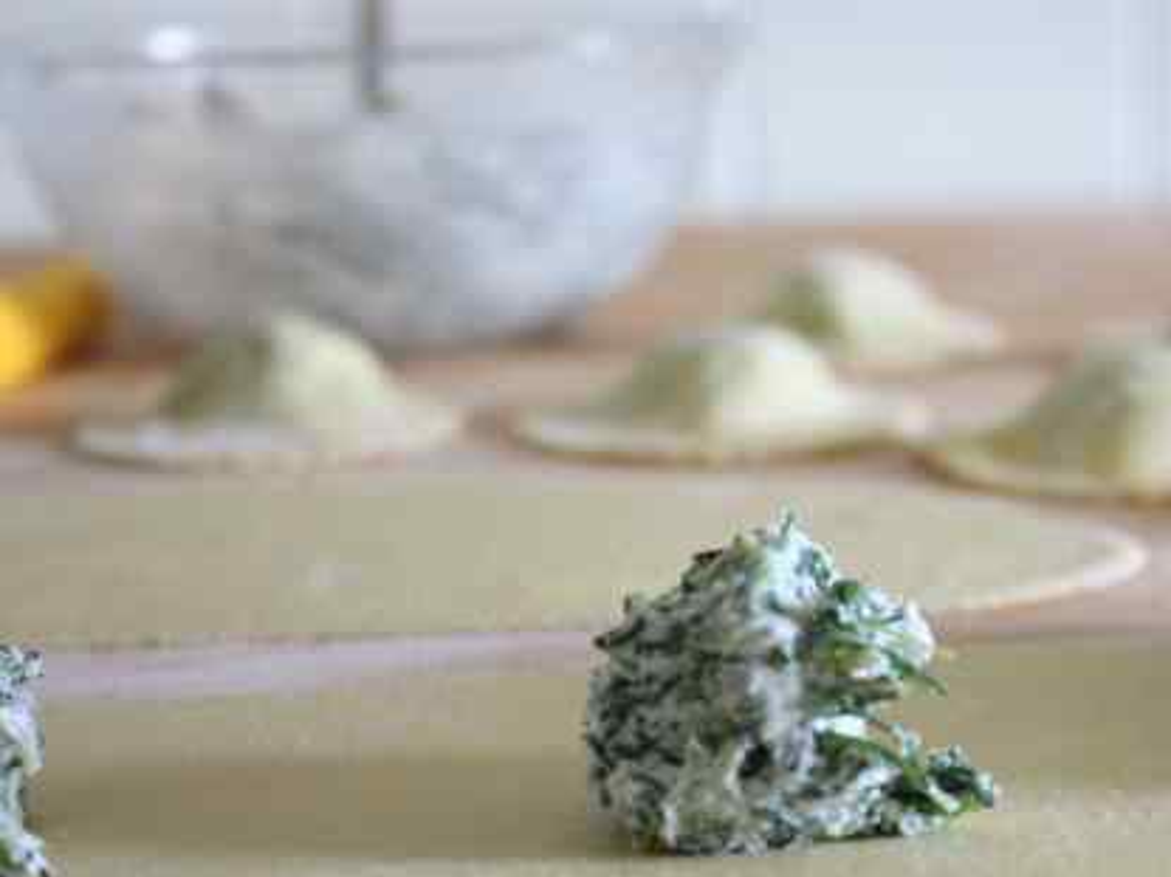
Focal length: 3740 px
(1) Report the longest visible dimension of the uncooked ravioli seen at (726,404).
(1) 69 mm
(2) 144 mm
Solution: 1
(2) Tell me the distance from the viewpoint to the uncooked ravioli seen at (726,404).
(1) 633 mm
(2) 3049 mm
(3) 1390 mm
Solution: 1
